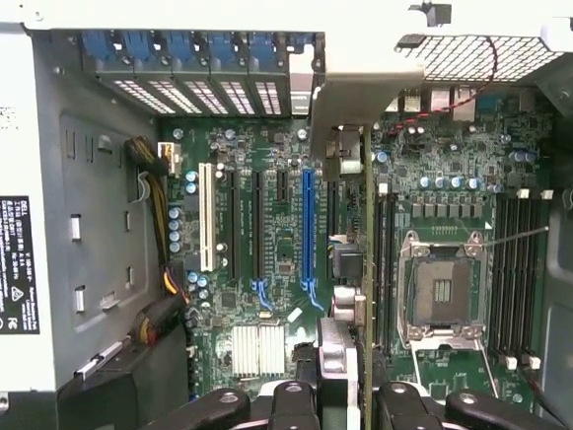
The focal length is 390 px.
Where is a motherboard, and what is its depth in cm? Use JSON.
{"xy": [266, 236], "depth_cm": 32.5}
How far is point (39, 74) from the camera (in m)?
0.173
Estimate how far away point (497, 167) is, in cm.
32.7
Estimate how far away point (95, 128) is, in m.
0.221
